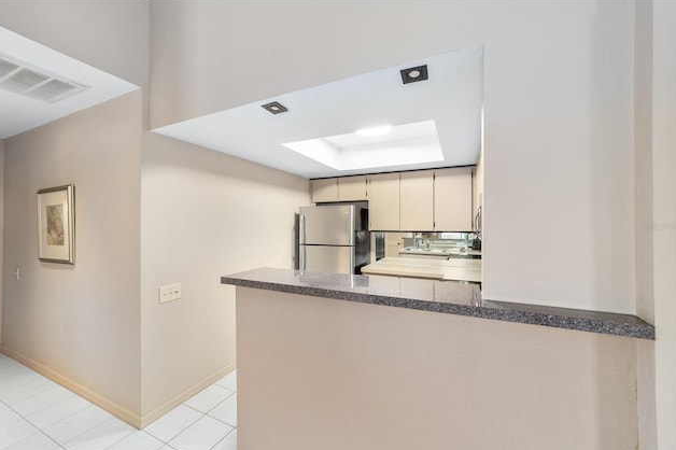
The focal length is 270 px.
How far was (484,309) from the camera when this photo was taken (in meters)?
0.89

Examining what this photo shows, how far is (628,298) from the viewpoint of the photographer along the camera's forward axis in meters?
0.84

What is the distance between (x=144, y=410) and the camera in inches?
70.6

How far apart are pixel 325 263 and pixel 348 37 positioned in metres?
2.41

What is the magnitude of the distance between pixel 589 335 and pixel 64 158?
348cm

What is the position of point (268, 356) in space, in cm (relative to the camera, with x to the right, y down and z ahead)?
(-36, 68, 136)

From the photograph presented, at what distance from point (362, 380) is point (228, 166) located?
2132mm

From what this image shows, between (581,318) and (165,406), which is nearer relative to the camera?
(581,318)

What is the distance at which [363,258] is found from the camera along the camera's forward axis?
338 centimetres

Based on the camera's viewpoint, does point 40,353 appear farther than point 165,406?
Yes

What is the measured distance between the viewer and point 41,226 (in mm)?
2348

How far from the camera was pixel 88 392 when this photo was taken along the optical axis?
2.04m

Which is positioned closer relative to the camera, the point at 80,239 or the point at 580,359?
the point at 580,359

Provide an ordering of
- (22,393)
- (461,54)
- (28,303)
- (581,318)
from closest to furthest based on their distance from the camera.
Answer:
1. (581,318)
2. (461,54)
3. (22,393)
4. (28,303)

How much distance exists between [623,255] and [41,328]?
397cm

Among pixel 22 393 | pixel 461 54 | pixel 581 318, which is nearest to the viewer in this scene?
pixel 581 318

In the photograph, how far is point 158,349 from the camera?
189cm

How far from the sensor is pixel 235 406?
202cm

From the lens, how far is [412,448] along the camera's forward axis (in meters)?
1.06

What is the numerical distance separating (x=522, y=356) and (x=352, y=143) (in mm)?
2704

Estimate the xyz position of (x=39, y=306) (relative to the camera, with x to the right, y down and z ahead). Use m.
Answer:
(-2.72, 0.74, 2.40)

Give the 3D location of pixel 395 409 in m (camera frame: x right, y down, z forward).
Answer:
(0.24, 0.76, 1.09)

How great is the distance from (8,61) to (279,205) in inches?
83.9
